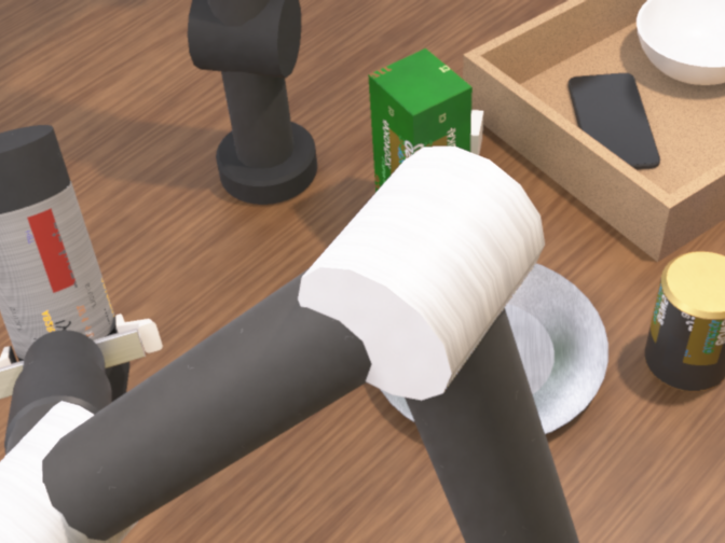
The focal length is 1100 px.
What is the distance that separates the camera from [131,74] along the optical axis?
132.8cm

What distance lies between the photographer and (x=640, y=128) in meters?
1.196

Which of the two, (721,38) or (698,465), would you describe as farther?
(721,38)

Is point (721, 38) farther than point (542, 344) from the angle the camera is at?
Yes

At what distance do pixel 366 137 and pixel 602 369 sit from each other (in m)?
0.401

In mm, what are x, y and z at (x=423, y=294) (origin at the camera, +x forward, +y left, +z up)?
(434, -24, -9)

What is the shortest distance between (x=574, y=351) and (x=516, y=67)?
0.387 metres

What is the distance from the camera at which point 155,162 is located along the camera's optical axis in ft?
4.008

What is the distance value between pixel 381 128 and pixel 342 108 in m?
0.240

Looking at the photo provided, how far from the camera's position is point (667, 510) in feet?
2.978

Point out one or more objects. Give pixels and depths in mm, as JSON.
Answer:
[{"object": "bowl", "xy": [706, 38], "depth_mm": 1292}, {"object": "phone", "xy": [615, 116], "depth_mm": 1210}, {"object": "bottle", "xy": [33, 239], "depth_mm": 735}, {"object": "can", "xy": [697, 320], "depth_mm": 907}]

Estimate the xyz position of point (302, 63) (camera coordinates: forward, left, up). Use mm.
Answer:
(1324, 72, 252)

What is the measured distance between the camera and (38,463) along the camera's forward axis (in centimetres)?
54.9

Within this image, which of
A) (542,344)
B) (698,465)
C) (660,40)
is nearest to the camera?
(698,465)

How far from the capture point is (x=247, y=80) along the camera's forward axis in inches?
41.92

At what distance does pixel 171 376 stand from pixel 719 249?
0.728 meters

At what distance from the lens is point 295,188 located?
3.799ft

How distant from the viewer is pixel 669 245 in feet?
3.530
